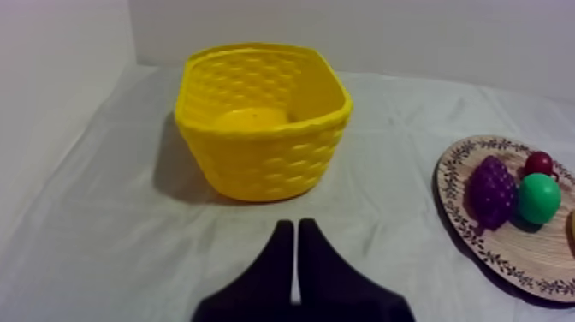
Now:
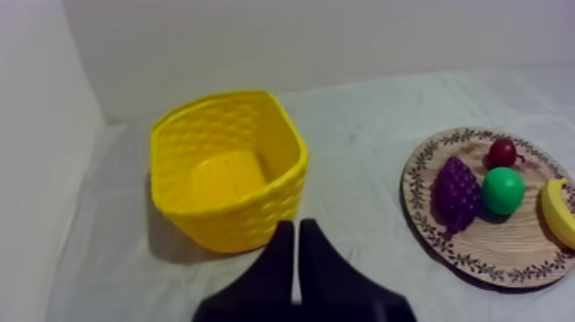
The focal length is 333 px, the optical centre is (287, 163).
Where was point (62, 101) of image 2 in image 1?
[100, 23]
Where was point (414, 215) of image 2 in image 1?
[446, 203]
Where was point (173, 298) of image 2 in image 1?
[165, 235]
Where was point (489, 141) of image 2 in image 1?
[525, 155]
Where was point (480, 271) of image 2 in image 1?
[509, 273]
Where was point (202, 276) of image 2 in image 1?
[204, 218]
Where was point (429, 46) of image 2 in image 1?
[477, 58]
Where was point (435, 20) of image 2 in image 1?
[487, 33]
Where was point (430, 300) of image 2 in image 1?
[454, 293]
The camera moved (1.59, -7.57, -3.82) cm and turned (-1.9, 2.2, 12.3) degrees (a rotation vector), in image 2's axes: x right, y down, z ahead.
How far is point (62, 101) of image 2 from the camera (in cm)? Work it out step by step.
Same point in image 1: (100, 23)
Lens distortion: too large to triangulate
Estimated depth ≈ 51.3 cm
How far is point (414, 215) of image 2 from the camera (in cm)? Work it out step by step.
Same point in image 1: (446, 203)
Lens distortion: too large to triangulate
Estimated depth ≈ 42.9 cm
